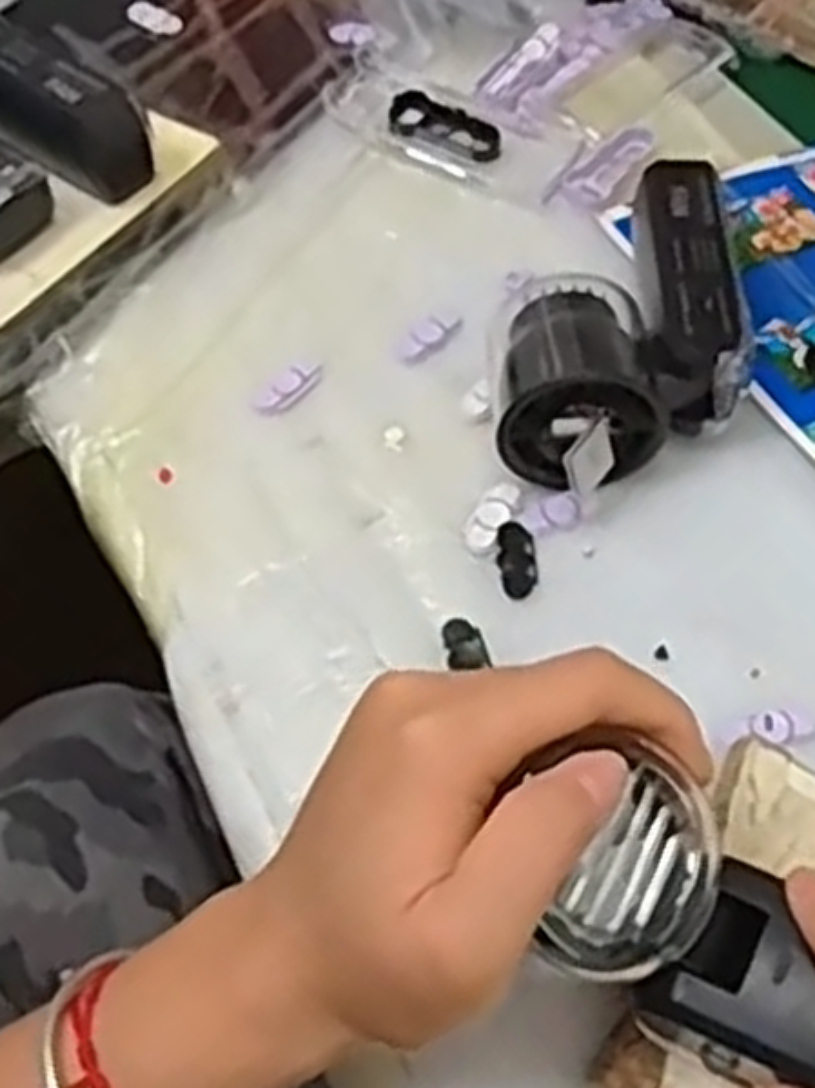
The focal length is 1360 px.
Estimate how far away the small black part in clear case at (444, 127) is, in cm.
59.1
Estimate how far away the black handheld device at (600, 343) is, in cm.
49.2
